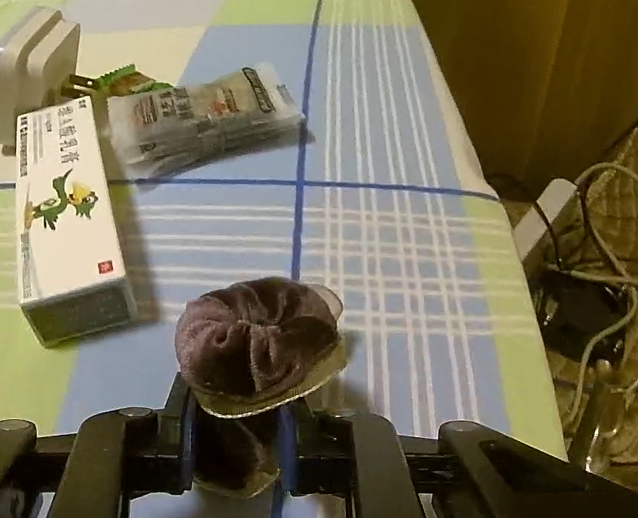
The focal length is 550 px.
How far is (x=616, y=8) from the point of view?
2.050 feet

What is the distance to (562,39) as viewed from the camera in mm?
660

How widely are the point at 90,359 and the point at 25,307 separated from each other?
0.030m

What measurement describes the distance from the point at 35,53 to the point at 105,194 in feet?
0.319

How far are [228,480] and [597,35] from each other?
0.760 m

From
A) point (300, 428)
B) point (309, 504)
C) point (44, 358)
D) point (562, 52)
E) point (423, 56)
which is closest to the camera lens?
point (300, 428)

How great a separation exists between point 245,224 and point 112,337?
7.3cm

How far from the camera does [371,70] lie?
321mm

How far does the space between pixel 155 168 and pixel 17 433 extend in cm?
18.3

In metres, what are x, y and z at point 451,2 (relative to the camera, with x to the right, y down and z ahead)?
(0.169, -0.305, 0.615)

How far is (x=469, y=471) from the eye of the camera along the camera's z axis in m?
0.079

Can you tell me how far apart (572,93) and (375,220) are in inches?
24.92

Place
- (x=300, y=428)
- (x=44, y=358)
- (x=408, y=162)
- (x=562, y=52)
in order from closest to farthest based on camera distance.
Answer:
(x=300, y=428) → (x=44, y=358) → (x=408, y=162) → (x=562, y=52)

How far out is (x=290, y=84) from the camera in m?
0.309

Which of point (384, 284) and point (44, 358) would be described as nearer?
point (44, 358)

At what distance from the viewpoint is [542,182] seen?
32.65 inches

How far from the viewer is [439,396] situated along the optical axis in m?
0.179

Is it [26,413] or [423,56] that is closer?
[26,413]

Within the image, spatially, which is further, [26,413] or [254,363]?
[26,413]

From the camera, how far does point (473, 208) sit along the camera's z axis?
0.243m

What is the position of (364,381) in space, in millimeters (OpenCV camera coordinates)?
(16, 40, 183)

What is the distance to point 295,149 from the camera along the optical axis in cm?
26.6

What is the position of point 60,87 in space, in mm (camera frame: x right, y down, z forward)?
(-130, -88, 255)
